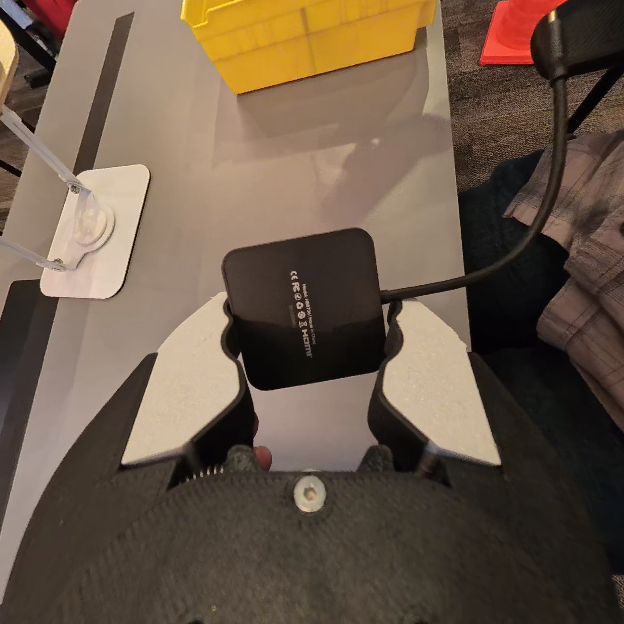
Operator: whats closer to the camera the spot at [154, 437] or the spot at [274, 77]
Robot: The spot at [154, 437].
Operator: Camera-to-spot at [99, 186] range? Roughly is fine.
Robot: Roughly 44 cm.
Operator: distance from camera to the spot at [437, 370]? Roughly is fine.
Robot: Roughly 8 cm.
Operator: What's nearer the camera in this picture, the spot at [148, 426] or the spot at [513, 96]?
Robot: The spot at [148, 426].
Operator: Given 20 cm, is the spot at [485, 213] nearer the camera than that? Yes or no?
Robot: No.
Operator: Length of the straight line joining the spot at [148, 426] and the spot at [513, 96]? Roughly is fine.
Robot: Roughly 156 cm.
